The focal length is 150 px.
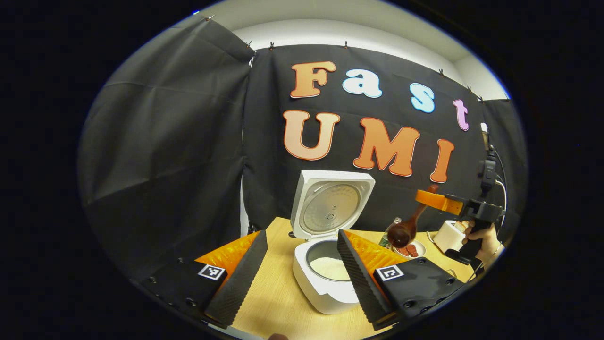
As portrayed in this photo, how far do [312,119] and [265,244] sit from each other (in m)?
0.75

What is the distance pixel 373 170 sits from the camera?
733mm

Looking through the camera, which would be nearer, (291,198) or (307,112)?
(307,112)

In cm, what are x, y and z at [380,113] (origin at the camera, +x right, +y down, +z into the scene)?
(42.5, -35.6, 67.4)

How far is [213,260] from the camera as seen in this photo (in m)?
0.08

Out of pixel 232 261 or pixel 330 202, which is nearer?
pixel 232 261

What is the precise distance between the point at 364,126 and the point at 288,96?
47.6 cm

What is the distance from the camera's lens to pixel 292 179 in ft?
2.85

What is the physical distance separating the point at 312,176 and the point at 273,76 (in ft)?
2.86

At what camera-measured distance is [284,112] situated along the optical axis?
2.635 ft

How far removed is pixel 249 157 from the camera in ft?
2.93

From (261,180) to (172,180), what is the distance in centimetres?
55.4

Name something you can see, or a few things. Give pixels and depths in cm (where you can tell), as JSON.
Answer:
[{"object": "white toaster", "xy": [448, 236]}, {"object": "white rice cooker", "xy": [325, 288]}, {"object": "wooden spoon", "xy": [406, 229], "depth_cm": 27.3}]

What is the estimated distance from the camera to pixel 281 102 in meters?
0.80

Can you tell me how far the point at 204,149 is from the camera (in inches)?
23.95

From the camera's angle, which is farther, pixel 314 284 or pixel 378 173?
pixel 378 173

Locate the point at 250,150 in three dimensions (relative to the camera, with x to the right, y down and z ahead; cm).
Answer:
(-31.1, -14.5, 88.5)

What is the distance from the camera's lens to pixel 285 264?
0.44 metres
